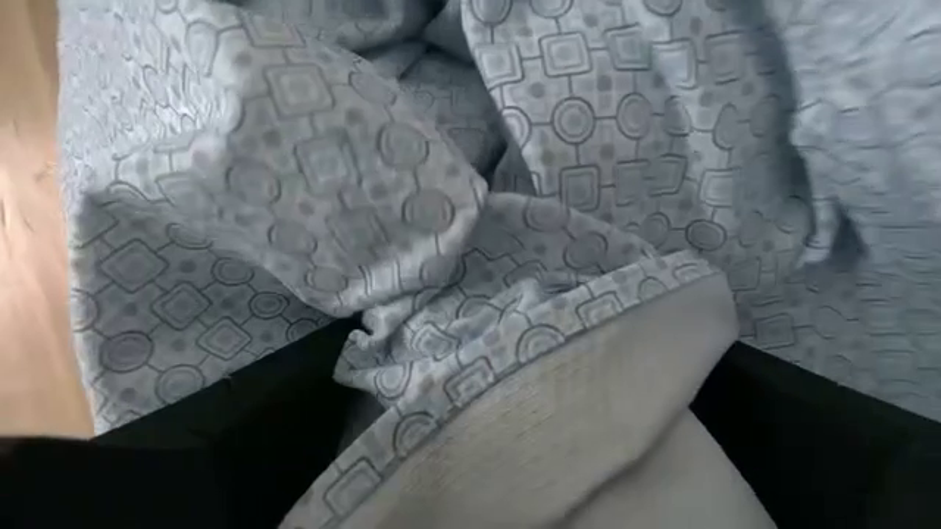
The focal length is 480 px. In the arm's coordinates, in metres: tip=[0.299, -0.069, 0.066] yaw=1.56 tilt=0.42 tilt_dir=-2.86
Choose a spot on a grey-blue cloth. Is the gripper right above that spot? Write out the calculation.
Grey-blue cloth: at (334, 160)
Spot straight below the gripper: (518, 351)
Offset right in the picture ≈ -0.030 m
Offset up in the picture ≈ 0.037 m
Picture right, in the arm's axes = (cos(yaw), sin(yaw)) = (cos(1.56), sin(1.56)) = (0.011, 1.000)
Picture up, in the arm's axes = (-sin(yaw), cos(yaw)) = (-1.000, 0.011)
Move = offset right · picture right + offset up · picture up = -0.030 · (0.011, 1.000) + 0.037 · (-1.000, 0.011) = (-0.037, -0.030) m
Goal = tip + move = (0.299, -0.069) + (-0.037, -0.030) = (0.262, -0.099) m
Length of the move = √((-0.037)² + (-0.030)²) = 0.048 m
Lined up (within 0.02 m)? 0.048 ≥ 0.02, so no
